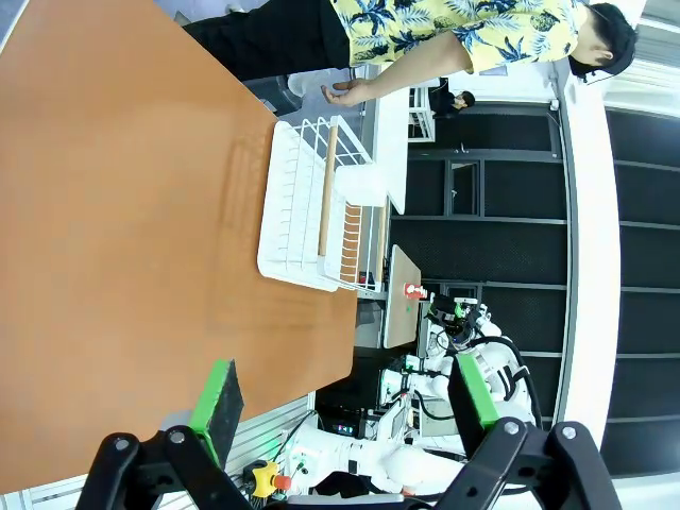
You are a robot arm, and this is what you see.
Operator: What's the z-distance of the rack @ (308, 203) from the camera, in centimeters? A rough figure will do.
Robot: 84 centimeters
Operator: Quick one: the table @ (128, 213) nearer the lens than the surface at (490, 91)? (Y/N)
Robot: Y
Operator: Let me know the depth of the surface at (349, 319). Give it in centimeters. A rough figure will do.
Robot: 123 centimeters
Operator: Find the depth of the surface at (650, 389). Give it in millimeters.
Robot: 3417 millimeters
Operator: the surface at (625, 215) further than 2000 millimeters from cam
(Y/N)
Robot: Y
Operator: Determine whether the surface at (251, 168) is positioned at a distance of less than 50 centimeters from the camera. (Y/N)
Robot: N
